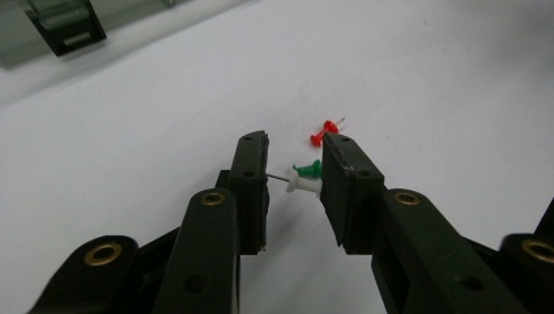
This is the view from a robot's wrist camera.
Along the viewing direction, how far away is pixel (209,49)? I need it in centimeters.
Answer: 16.8
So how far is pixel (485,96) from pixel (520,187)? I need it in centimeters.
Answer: 6.2
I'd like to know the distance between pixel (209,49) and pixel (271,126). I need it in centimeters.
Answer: 6.4
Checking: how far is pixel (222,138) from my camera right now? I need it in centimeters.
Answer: 14.0
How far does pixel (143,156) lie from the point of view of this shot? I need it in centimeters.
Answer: 13.0
